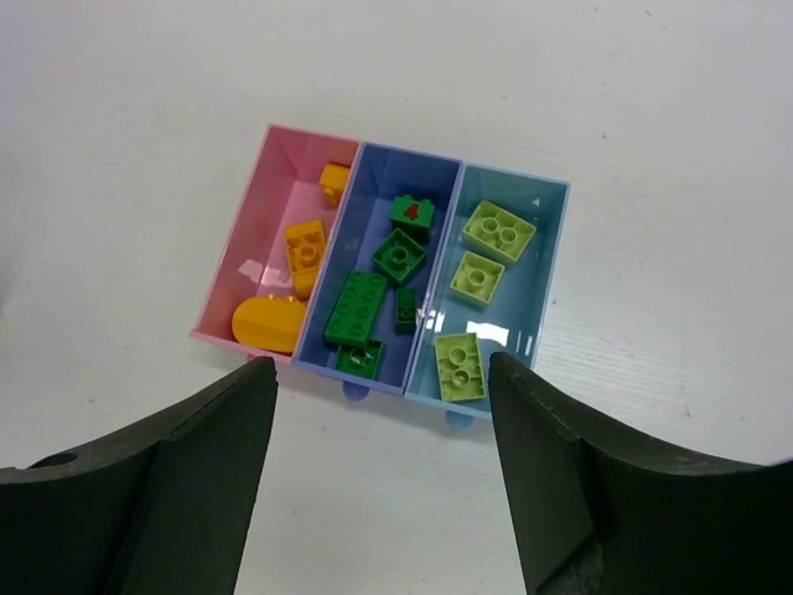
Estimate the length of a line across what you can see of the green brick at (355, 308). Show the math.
Real span ≈ 3.2 cm
Edge pixels: (337, 301), (376, 316)
Span in pixels = √((376 - 337)² + (316 - 301)²) = 42 px
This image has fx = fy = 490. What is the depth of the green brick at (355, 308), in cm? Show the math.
Distance = focal length · real span / span in pixels = 490 · 3.2 / 42 = 37.3 cm
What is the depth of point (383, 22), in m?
0.463
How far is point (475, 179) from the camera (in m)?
0.353
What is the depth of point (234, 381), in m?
0.118
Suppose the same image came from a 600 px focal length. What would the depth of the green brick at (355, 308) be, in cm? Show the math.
Distance = focal length · real span / span in pixels = 600 · 3.2 / 42 = 45.7 cm
